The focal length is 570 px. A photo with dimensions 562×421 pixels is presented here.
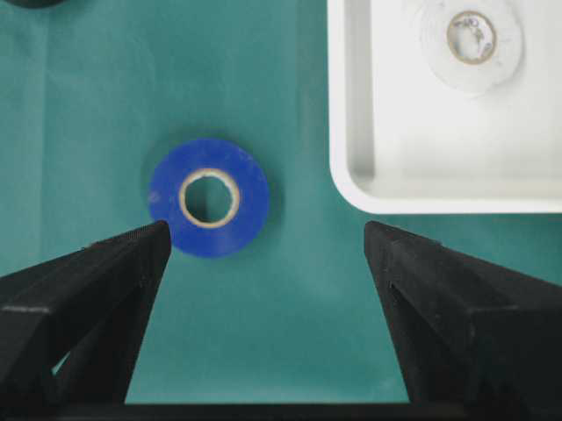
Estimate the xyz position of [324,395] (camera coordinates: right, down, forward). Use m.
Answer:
(0.031, 0.115, 0.373)

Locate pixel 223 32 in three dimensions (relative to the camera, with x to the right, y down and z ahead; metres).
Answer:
(-0.035, -0.123, 0.373)

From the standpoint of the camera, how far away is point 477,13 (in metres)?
0.387

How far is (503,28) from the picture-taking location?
1.279ft

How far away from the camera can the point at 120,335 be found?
125 millimetres

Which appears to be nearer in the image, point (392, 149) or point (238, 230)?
point (238, 230)

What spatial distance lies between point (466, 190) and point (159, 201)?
8.07 inches

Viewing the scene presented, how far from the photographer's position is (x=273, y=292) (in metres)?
0.371

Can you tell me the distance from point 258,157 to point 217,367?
13.8 centimetres

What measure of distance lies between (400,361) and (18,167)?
0.293 metres

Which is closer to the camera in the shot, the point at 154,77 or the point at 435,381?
the point at 435,381

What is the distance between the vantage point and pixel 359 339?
1.243 feet

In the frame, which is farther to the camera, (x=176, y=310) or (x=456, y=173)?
(x=456, y=173)

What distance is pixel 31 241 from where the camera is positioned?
0.346 meters

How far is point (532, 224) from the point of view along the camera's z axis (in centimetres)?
40.6

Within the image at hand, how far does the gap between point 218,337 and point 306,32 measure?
0.210 meters

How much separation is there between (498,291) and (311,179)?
0.934ft

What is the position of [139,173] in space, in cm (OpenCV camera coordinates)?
(-8.7, -2.9, 35.9)

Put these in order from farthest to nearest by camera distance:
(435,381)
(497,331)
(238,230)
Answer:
1. (238,230)
2. (435,381)
3. (497,331)

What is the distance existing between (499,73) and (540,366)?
35.0cm

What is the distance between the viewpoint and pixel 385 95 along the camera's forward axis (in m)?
0.392

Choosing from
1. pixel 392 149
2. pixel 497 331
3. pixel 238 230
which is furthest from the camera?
pixel 392 149

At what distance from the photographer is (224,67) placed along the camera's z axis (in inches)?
14.65
